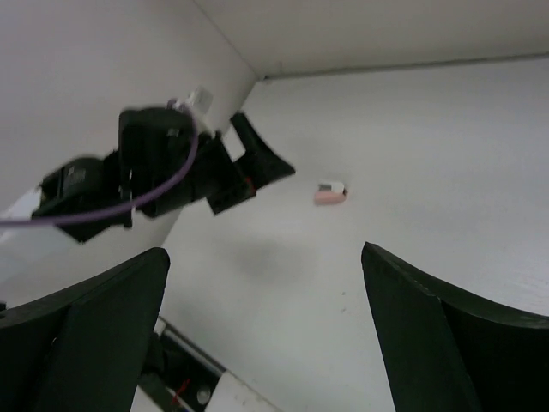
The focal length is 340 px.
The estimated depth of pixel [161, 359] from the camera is 23.3in.
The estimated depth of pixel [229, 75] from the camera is 39.1in.
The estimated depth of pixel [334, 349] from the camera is 20.6in.
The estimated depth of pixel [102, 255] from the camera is 32.4in.
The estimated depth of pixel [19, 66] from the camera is 25.6in.
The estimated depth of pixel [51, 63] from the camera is 27.0in.
